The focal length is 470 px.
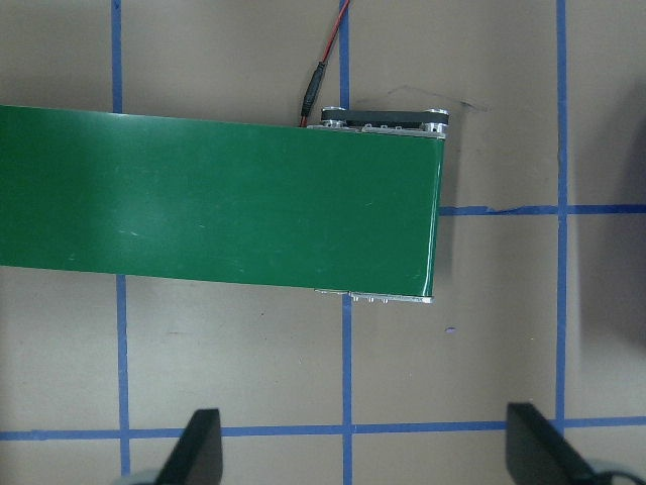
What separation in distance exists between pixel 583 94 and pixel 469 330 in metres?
0.29

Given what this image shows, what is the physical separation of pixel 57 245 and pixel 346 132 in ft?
0.95

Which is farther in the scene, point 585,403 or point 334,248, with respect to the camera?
point 585,403

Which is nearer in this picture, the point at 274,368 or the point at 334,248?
the point at 334,248

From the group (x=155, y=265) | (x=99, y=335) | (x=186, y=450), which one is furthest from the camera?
(x=99, y=335)

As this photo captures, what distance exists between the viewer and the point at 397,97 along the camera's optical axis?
50.3 cm

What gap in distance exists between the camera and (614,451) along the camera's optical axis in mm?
523

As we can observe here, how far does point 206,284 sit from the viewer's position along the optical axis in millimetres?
506

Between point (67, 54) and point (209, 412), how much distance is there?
1.625 ft

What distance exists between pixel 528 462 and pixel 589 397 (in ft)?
1.55

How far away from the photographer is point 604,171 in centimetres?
51.0

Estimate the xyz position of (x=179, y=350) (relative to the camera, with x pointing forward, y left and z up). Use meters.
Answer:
(0.509, 0.164, -0.121)

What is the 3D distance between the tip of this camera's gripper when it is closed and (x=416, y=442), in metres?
0.40

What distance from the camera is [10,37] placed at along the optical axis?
49.1cm

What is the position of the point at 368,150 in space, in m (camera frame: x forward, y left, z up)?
(0.437, -0.037, 0.084)

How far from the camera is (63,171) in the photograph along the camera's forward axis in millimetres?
433

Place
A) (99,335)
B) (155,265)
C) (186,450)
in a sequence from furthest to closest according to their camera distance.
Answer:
(99,335)
(155,265)
(186,450)

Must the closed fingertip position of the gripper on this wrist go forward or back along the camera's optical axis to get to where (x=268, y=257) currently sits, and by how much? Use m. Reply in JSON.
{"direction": "forward", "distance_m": 0.278}

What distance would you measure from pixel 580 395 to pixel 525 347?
3.34 inches

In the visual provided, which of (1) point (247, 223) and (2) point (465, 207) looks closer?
(1) point (247, 223)

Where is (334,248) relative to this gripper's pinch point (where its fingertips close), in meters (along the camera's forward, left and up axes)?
(0.278, 0.006, 0.052)

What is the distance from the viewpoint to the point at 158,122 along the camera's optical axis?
0.43m

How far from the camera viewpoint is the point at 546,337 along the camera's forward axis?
1.694 feet

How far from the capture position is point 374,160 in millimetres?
438

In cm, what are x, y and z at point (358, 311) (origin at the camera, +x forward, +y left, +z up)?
(51.0, -3.3, -7.9)

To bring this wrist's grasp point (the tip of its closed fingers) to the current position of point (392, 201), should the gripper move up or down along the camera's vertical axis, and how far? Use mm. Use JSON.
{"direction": "up", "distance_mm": 96}

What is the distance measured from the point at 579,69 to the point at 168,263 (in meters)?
0.48
